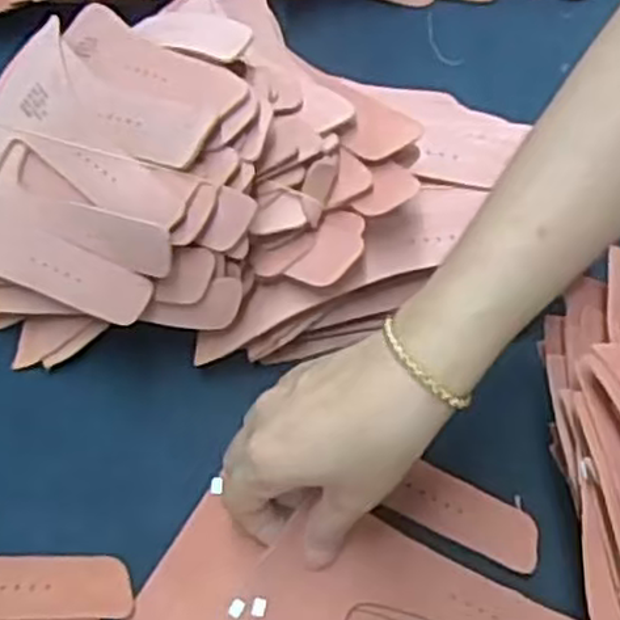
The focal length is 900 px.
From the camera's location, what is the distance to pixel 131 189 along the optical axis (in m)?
0.410

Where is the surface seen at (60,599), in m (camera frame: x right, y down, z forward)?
(-0.120, 0.139, 0.429)

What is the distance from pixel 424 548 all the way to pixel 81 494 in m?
0.174

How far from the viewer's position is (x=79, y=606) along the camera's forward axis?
428 millimetres

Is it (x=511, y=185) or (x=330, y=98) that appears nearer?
(x=511, y=185)

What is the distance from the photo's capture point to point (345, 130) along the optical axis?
43.5 centimetres

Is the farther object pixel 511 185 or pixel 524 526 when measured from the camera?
pixel 524 526

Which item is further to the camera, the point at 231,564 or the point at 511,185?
the point at 231,564

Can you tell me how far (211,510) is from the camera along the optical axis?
44.5 centimetres

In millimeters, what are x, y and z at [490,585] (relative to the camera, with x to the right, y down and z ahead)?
(87, 133, 436)

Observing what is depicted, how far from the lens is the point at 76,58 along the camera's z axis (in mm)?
454

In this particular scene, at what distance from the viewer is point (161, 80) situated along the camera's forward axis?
411 millimetres

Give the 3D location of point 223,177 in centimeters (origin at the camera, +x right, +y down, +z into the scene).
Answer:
(-3.9, -5.9, 39.9)

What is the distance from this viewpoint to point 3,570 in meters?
0.433

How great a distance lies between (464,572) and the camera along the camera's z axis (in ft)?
1.443

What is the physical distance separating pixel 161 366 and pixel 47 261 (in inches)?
3.30

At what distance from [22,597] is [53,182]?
20.1cm

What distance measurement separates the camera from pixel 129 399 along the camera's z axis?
1.562ft

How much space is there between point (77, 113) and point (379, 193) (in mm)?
151

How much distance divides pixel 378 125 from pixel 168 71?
4.02 inches

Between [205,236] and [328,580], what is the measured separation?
17.6 centimetres
